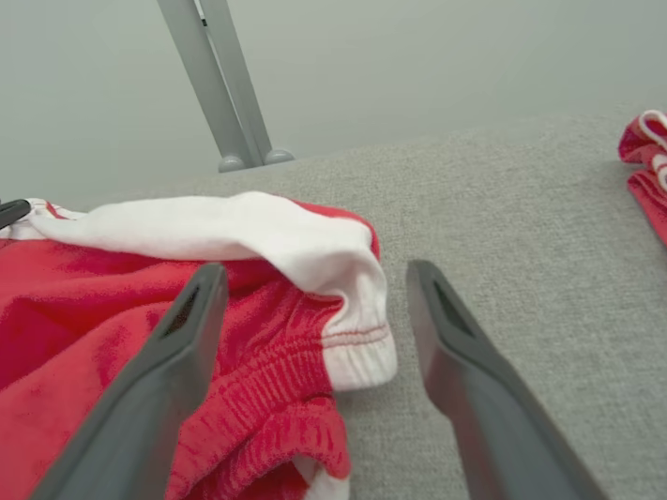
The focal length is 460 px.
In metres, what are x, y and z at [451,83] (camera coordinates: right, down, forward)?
(0.136, -0.193, 0.541)

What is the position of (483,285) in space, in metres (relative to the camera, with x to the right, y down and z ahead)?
(0.056, 0.013, 0.177)

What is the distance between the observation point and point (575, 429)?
0.131m

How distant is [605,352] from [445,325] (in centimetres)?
8.7

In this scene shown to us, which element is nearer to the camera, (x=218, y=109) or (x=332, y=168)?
(x=332, y=168)

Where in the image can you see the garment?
(26, 345)

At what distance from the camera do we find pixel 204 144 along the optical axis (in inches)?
24.23

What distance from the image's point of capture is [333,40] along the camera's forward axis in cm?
51.5

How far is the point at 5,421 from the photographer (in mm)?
104

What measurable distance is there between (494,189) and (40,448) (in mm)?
205

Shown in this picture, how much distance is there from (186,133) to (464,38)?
0.362 meters

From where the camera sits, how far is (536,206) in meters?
0.209

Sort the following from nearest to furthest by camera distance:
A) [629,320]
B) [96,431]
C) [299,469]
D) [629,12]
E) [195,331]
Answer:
[96,431] < [195,331] < [299,469] < [629,320] < [629,12]

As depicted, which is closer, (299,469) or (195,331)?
(195,331)

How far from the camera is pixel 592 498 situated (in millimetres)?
60

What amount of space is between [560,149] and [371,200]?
0.100 m

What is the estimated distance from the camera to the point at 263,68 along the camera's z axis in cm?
54.0

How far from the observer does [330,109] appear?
56.8 cm
